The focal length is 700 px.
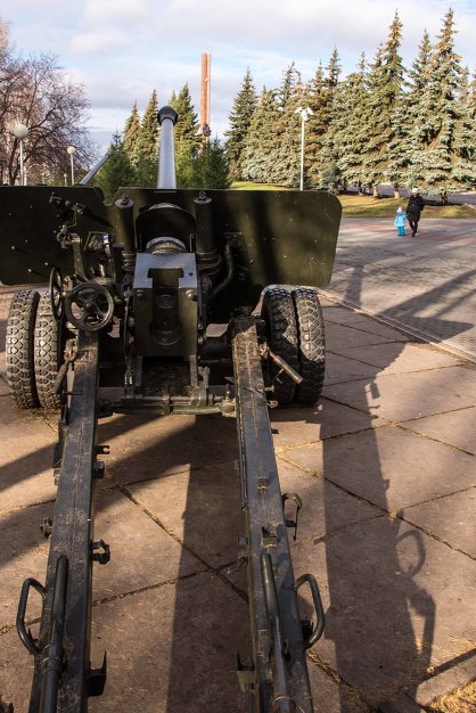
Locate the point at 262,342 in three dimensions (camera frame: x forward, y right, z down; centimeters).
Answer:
(459, 16, -9)

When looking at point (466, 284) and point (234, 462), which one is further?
point (466, 284)

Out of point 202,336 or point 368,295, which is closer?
point 202,336

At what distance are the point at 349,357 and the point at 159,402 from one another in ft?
12.8

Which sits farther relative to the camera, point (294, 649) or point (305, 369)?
point (305, 369)

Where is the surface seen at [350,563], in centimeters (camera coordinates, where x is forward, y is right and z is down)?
(342, 53, 98)

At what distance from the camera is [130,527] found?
3.68 metres

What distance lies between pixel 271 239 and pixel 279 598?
303cm

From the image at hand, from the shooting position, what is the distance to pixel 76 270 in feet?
14.6

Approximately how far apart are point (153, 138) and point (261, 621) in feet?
209

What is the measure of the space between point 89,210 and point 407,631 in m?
3.12

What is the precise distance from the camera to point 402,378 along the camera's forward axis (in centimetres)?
678

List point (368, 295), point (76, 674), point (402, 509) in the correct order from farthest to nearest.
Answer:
point (368, 295), point (402, 509), point (76, 674)

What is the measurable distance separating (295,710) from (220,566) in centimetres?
141

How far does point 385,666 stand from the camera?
8.91ft

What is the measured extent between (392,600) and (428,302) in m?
8.79

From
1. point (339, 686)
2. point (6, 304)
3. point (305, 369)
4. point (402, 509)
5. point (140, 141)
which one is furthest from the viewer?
point (140, 141)

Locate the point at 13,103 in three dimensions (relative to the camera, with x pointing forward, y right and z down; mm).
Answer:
(33239, -10917, -12298)

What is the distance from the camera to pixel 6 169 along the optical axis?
37518 mm

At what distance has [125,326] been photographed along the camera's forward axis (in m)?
4.29

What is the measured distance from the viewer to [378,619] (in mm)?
3010

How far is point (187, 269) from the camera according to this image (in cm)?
402

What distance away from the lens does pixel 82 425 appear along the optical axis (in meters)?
3.30
